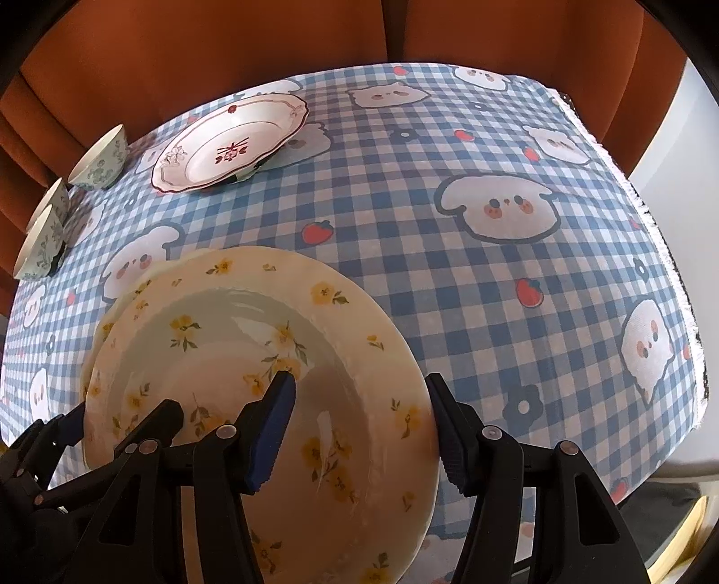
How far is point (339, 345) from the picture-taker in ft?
0.36

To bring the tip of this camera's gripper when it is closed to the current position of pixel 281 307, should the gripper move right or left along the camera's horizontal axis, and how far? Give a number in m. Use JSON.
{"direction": "left", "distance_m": 0.036}

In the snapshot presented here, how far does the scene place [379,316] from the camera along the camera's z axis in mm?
115

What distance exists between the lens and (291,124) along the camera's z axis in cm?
21.4

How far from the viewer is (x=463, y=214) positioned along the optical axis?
0.19 m

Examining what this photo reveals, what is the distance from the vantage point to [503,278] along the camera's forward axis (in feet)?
0.56

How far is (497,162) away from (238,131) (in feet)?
0.95

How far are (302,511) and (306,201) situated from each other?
21.0 centimetres

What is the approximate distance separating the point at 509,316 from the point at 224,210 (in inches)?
9.55

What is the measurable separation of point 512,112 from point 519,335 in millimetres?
327

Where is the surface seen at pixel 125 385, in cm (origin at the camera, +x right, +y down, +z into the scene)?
(-14.0, 4.7, 11.9)

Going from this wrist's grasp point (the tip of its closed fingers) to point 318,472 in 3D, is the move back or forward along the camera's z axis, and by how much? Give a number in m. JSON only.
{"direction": "back", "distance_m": 0.022}

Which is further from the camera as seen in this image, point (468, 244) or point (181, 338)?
point (468, 244)

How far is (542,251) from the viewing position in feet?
0.58

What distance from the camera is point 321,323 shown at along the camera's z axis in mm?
116

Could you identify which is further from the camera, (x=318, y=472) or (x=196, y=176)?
(x=196, y=176)

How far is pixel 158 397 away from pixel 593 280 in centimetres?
32.6

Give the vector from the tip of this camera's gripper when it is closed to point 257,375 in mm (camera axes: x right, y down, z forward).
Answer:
(-53, -2, 4)

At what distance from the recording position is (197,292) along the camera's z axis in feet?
0.43

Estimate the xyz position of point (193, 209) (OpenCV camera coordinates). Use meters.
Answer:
(-0.158, -0.096, 0.221)

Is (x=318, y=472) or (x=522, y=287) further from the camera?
(x=522, y=287)

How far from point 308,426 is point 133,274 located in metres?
0.22

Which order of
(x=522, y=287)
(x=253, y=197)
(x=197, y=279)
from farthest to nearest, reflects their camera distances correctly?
(x=253, y=197) → (x=522, y=287) → (x=197, y=279)

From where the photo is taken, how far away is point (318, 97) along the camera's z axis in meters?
0.29

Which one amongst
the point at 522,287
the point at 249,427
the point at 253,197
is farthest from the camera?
the point at 253,197

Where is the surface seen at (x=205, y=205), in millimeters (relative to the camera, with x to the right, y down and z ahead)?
(-143, -97, 221)

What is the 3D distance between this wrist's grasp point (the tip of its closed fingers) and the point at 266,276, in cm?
6.9
